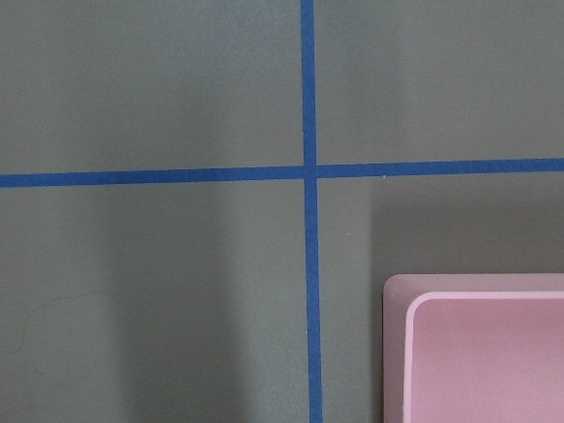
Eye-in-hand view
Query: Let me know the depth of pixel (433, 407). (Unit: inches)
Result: 14.0
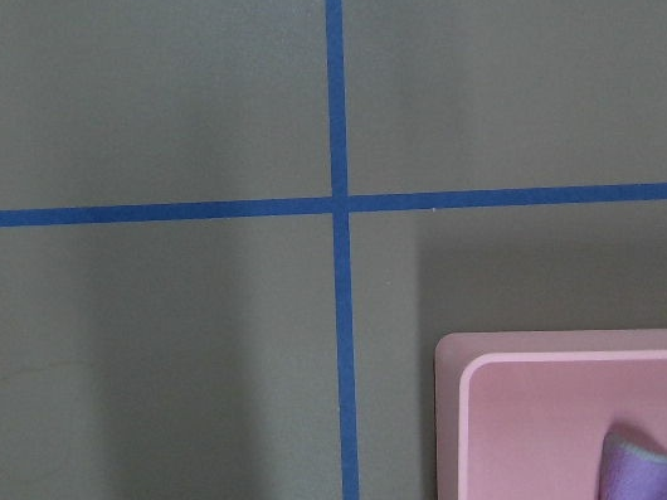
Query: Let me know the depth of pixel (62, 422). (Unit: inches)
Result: 14.0
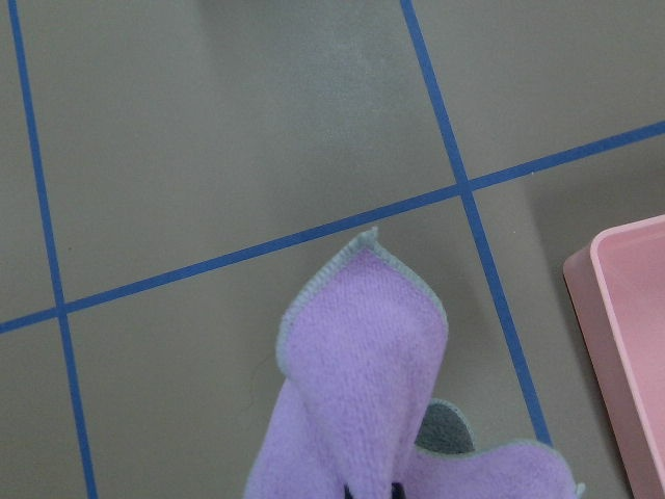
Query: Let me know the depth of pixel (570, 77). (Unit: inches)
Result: 16.2
